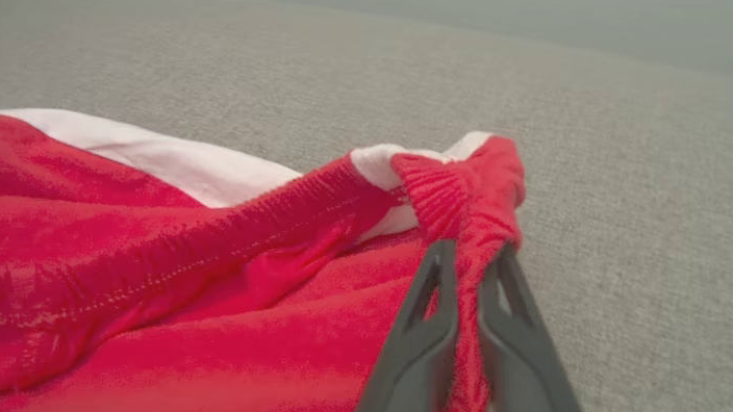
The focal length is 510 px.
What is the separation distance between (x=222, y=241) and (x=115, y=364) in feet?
0.132

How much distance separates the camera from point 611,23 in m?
0.499

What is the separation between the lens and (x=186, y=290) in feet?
0.540

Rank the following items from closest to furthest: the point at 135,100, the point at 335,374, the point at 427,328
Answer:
the point at 427,328 < the point at 335,374 < the point at 135,100

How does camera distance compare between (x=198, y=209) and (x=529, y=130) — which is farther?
(x=529, y=130)

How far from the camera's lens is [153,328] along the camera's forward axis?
6.09 inches

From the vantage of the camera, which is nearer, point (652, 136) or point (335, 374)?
point (335, 374)

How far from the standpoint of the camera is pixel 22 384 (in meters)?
0.152

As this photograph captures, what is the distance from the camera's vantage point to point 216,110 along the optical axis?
0.888 feet

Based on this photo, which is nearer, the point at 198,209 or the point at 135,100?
the point at 198,209

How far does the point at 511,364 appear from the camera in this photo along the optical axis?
0.226 feet

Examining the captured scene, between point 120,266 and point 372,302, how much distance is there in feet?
0.239

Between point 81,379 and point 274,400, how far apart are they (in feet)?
0.180

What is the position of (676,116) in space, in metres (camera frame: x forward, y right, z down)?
(0.230, 0.152, -0.044)

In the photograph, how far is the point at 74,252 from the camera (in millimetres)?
161

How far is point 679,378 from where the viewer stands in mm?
145

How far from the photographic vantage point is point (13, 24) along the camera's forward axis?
0.385m

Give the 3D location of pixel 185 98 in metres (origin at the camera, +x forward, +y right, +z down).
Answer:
(0.283, -0.092, -0.057)

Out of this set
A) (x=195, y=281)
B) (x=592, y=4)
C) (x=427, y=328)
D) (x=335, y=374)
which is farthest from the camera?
(x=592, y=4)

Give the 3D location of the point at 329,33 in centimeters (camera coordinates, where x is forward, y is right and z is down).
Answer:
(33.0, -2.3, -11.0)

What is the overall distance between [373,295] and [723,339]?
0.369 feet

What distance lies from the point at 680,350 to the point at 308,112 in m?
0.190

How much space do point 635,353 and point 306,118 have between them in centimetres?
17.8
